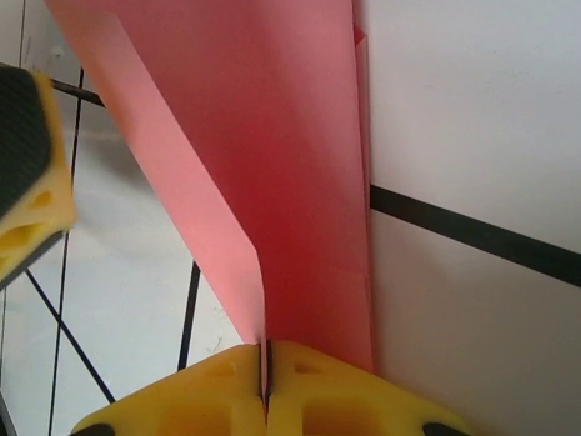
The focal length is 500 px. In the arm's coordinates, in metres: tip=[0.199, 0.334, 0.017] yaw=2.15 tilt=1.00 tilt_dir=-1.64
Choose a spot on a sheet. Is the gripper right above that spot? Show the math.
Sheet: pixel (231, 71)
Spot straight below the gripper: (302, 362)
Gap right in the image ≈ -0.005 m
Gap up in the image ≈ 0.058 m
Image right, in the arm's axes = (cos(yaw), sin(yaw)) = (cos(2.15), sin(2.15)) = (-0.547, 0.837)
Image up, in the arm's axes = (-sin(yaw), cos(yaw)) = (-0.837, -0.547)
Move = gap right × image right + gap up × image up = -0.005 × (-0.547, 0.837) + 0.058 × (-0.837, -0.547) = (-0.046, -0.036) m
Target = tip + move = (0.199, 0.334) + (-0.046, -0.036) = (0.153, 0.298) m
Length of the move = √((-0.046)² + (-0.036)²) = 0.058 m
Lined up (within 0.02 m)? 0.058 ≥ 0.02, so no
